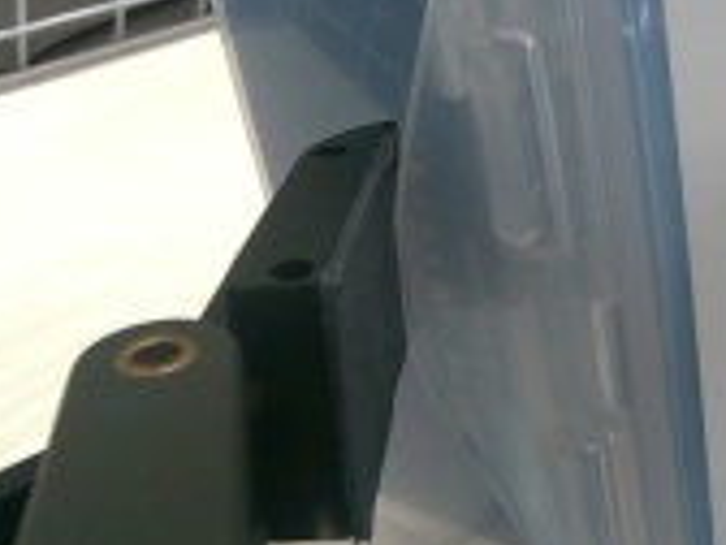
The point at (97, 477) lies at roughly 7cm from the camera.
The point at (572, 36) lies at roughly 9cm from the camera.
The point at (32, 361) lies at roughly 41cm from the camera.
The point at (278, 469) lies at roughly 9cm from the camera.
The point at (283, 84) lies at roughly 15cm from the camera.
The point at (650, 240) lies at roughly 10cm from the camera.
